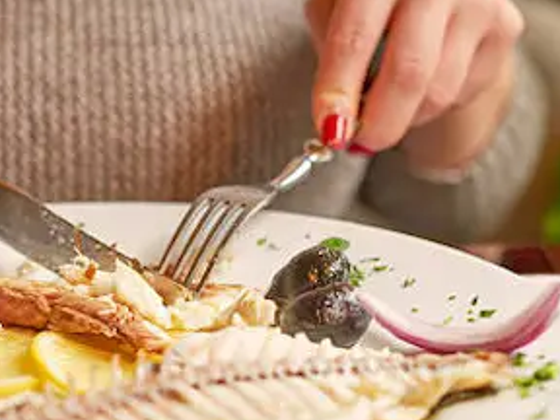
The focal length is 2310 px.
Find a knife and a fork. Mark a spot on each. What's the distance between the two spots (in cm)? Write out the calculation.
Knife: at (10, 210), depth ~ 64.7 cm
Fork: at (238, 209), depth ~ 63.6 cm
Offset across the image ~ 6.3 cm
Depth offset = 64.7 - 63.6 = 1.1 cm
Straight-line distance = sqrt(offset across the image**2 + depth offset**2) = sqrt(6.3**2 + 1.1**2) = 6.4 cm
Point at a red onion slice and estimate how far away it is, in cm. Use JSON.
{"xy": [469, 335], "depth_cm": 57.1}
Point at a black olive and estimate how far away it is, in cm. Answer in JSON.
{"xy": [327, 315], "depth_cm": 57.1}
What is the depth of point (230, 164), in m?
0.768
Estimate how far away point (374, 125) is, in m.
0.692
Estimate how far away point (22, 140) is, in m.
0.756
